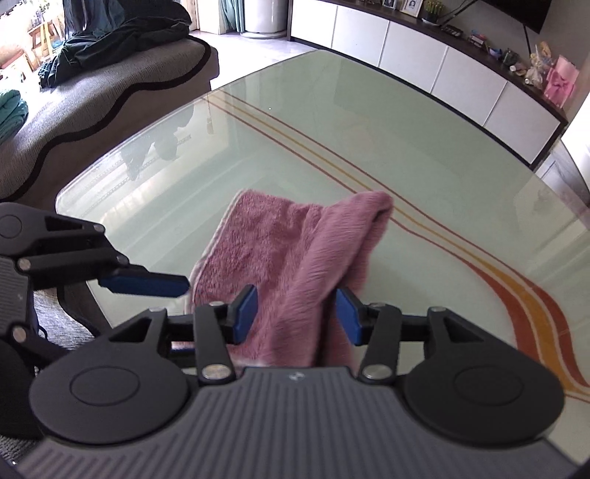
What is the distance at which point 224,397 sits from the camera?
0.165 feet

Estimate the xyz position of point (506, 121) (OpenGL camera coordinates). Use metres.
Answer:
(1.084, 0.576, -1.039)

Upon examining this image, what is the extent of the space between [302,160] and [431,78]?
137.9cm

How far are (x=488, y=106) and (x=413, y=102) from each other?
41.63 inches

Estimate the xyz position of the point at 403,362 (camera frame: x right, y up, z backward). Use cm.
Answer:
(9.4, -11.5, -21.0)

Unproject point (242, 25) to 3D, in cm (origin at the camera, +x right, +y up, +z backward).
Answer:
(-45.8, 173.7, -179.4)

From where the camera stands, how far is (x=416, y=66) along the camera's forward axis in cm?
123.6

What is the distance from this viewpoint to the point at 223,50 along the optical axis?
1.688 meters

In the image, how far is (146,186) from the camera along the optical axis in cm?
30.6

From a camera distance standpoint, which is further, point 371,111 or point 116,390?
point 371,111

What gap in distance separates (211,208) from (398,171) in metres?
0.244

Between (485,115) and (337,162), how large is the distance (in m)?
1.332

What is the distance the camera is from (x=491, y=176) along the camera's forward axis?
1.229 feet

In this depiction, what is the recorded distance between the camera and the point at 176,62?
70.7cm

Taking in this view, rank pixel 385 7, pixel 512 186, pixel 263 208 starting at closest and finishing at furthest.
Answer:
pixel 263 208 < pixel 512 186 < pixel 385 7

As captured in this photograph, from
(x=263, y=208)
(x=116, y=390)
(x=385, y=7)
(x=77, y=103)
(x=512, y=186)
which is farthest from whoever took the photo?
(x=385, y=7)

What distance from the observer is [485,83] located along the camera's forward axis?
1.002 meters

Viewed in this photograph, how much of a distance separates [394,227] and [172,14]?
112.8 cm

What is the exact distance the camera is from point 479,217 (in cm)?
32.1

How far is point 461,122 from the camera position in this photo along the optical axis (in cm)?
45.2

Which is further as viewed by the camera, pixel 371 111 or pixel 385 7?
pixel 385 7

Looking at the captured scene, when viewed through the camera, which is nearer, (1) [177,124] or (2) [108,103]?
(1) [177,124]

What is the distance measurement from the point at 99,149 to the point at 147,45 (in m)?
0.426
